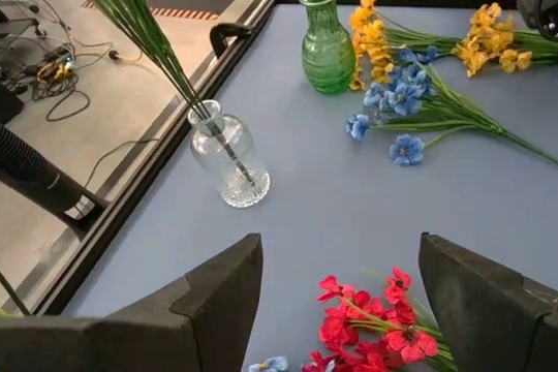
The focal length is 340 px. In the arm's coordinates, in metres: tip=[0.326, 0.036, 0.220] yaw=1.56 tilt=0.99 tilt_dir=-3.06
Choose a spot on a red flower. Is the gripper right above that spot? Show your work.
Red flower: at (399, 283)
Where the gripper would land: (361, 358)
Error right in the picture: about 0.040 m
Error up in the picture: about 0.063 m
Picture right, in the arm's axes = (cos(yaw), sin(yaw)) = (cos(1.56), sin(1.56)) = (0.011, 1.000)
Picture up, in the arm's axes = (-sin(yaw), cos(yaw)) = (-1.000, 0.011)
Move = error right * picture right + error up * picture up = 0.040 * (0.011, 1.000) + 0.063 * (-1.000, 0.011) = (-0.063, 0.041) m
Goal = tip + move = (0.326, 0.036) + (-0.063, 0.041) = (0.263, 0.077) m
Length of the move = sqrt((-0.063)^2 + 0.041^2) = 0.075 m
Lined up (within 0.02 m)? 0.075 >= 0.02, so no
